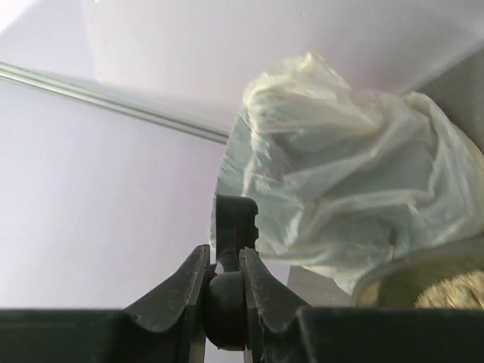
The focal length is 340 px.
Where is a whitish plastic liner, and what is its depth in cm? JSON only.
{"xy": [357, 183], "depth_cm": 41.2}
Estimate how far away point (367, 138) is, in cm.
41.7
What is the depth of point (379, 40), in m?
0.529
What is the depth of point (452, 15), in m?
0.458
